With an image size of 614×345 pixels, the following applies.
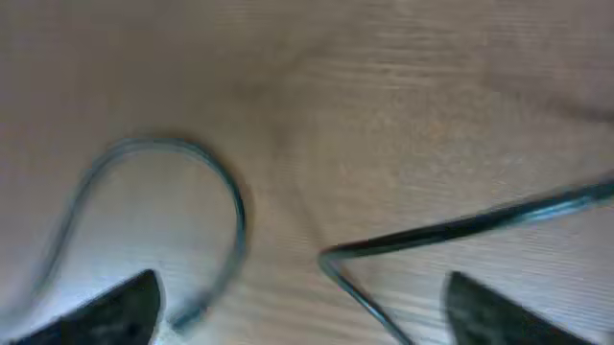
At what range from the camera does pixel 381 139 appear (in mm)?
207

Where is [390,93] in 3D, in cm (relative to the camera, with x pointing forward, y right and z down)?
(20.7, 5.8, -5.2)

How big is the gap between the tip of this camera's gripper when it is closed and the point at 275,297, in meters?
0.13

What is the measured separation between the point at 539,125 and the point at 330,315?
0.590 ft

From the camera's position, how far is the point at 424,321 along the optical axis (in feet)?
0.65

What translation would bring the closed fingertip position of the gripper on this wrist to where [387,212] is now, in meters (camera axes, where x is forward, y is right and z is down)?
(0.109, 0.055, -0.008)

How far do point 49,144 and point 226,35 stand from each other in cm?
17.2

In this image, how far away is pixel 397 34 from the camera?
0.684 ft

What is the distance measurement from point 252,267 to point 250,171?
68 mm

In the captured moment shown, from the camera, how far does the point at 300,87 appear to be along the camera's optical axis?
21.8cm

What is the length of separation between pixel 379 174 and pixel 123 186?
19.2 cm

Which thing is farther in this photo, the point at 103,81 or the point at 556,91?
the point at 103,81

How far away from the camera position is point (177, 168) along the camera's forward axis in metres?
0.23

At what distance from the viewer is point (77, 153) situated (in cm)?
24.7

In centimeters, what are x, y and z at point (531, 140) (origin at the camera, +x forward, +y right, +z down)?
(19.1, 14.1, -2.0)

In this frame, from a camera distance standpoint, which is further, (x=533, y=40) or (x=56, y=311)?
(x=56, y=311)

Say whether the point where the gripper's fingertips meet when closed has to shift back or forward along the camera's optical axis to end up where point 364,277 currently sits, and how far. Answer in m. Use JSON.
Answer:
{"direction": "forward", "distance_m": 0.110}

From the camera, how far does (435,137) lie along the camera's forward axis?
0.20 m

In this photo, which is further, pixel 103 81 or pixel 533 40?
pixel 103 81

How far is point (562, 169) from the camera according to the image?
18.8cm

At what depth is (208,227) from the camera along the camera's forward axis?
225 millimetres

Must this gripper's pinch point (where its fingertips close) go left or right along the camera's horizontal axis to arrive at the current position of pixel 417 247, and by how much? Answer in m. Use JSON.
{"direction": "right", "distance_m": 0.073}

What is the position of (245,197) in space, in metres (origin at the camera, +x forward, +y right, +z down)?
(0.221, -0.042, 0.018)

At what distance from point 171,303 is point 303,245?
10.9 centimetres

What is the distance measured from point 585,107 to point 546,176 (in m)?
0.05
